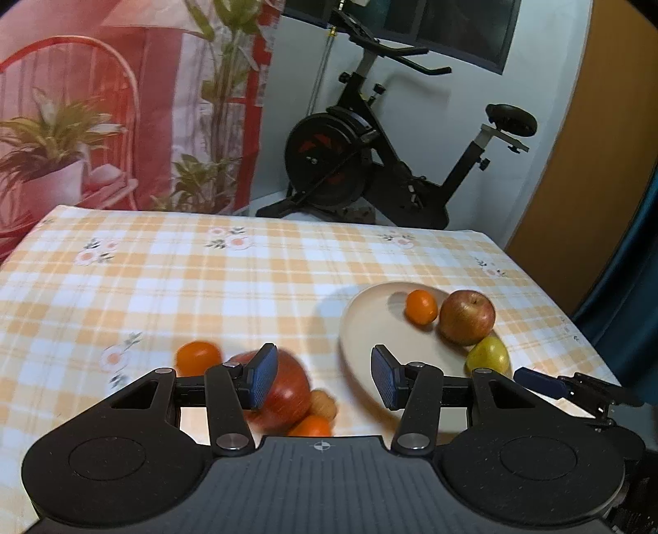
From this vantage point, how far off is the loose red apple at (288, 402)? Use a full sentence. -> The range from the camera to the loose red apple at (288, 402) is 0.19 m.
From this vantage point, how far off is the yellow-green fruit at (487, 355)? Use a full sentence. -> The range from the camera to the yellow-green fruit at (487, 355) is 0.27 m.
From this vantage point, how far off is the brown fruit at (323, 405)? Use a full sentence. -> The range from the camera to the brown fruit at (323, 405) is 0.22 m.
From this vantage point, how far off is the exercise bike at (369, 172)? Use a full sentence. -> The range from the camera to the exercise bike at (369, 172) is 1.28 m.
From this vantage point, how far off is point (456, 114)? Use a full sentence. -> The range from the camera to point (456, 114) is 1.16 m.
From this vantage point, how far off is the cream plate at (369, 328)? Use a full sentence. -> The range from the camera to the cream plate at (369, 328) is 0.31 m.
